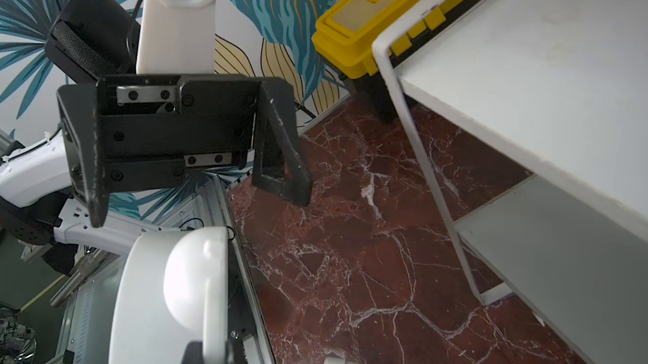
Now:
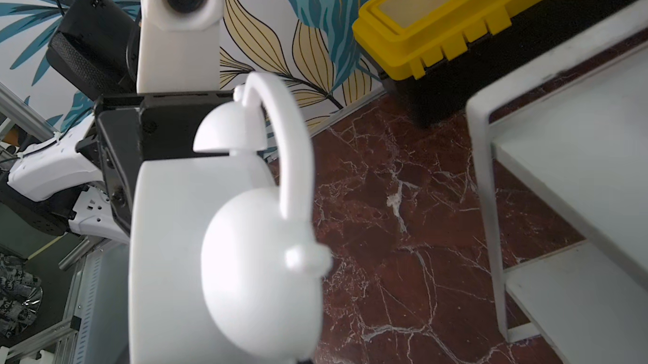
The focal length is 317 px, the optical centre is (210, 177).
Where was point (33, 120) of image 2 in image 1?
hidden
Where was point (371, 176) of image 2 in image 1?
[345, 172]
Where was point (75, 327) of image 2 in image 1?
[68, 361]
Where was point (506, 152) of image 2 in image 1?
[410, 83]
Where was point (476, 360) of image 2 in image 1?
[457, 327]
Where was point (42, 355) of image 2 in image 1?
out of view
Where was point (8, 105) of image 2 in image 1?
out of view
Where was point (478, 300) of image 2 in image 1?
[452, 271]
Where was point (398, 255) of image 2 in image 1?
[376, 241]
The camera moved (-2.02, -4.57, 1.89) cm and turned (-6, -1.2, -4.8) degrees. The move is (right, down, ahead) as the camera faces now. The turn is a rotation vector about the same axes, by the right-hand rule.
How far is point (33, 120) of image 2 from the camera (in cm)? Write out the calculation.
In image 1: hidden, so can't triangulate
Estimated depth ≈ 69.0 cm
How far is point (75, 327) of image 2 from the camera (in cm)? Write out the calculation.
In image 1: (68, 361)
Lens distortion: small, but non-square pixels can throw off triangulation
Estimated depth ≈ 80.1 cm
